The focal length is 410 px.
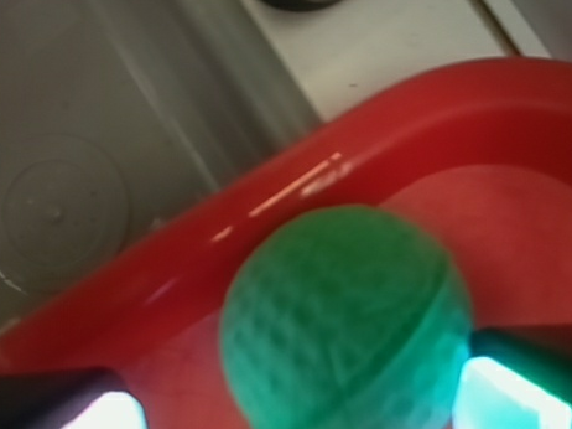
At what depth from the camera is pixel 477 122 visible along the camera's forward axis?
0.08m

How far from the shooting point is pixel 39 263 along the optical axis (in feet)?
0.43

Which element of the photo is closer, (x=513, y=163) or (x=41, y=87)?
(x=513, y=163)

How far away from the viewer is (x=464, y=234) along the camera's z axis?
8.1cm

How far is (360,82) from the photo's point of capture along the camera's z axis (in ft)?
0.28

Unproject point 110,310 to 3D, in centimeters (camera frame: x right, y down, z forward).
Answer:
(-3.2, 1.7, 7.4)

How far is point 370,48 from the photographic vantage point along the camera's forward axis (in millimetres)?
86

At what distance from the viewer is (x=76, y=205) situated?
13.5cm

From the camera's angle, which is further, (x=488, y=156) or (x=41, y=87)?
(x=41, y=87)

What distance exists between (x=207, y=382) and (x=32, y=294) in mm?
86

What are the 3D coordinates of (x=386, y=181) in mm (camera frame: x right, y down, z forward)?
(20, -6, 79)

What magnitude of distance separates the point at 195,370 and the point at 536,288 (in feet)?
0.23

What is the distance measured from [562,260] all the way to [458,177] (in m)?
0.03

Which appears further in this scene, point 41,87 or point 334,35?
point 41,87

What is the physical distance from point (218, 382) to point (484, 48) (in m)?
0.09

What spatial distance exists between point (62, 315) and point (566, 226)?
101mm

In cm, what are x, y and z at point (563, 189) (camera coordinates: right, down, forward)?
(5.7, -0.6, 8.1)

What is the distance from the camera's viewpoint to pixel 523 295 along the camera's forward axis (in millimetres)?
79

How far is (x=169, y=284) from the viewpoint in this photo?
7.4 cm

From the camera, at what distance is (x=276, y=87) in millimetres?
87
